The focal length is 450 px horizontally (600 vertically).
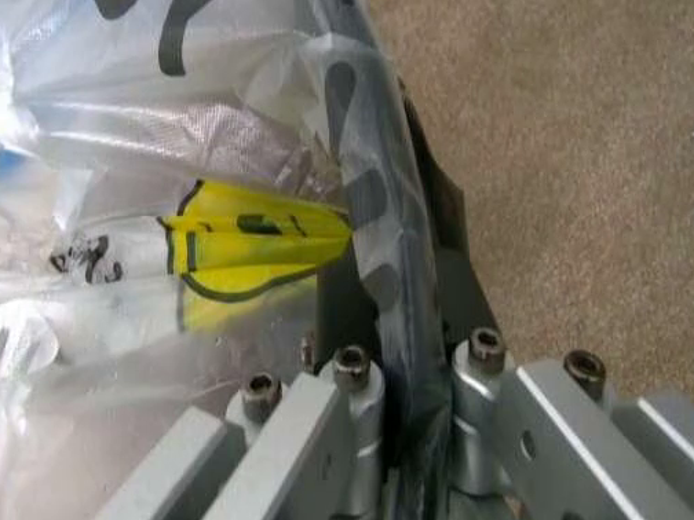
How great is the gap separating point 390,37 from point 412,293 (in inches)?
16.73

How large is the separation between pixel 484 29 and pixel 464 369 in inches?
15.34

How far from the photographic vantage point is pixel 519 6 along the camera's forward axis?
40.2cm

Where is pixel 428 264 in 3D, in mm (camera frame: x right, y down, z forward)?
(17, 1, 97)

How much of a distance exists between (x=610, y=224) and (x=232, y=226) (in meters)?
0.320

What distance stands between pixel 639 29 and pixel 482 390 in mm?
367

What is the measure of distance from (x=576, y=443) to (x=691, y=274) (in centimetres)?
33.1

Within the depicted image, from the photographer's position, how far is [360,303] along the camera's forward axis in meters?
0.103

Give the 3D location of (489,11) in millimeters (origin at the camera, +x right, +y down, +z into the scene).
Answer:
(134, -175, 417)

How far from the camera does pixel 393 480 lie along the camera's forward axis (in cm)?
9.5

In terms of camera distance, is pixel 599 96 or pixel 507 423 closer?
pixel 507 423

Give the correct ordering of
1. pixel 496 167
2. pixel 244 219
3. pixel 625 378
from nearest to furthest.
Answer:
pixel 244 219 < pixel 625 378 < pixel 496 167

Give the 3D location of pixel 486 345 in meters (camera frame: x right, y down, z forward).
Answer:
(0.029, 0.013, 0.093)

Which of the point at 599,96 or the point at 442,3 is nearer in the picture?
the point at 599,96

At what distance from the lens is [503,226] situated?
1.297ft

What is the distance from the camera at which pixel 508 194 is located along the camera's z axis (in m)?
0.395

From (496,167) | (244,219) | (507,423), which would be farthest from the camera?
(496,167)

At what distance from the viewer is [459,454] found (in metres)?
0.093

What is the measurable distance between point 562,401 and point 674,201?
331 millimetres

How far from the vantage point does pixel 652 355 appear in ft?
1.084

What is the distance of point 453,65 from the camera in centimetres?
43.2

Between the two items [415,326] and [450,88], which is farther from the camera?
[450,88]

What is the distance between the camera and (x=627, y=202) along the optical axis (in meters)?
0.346
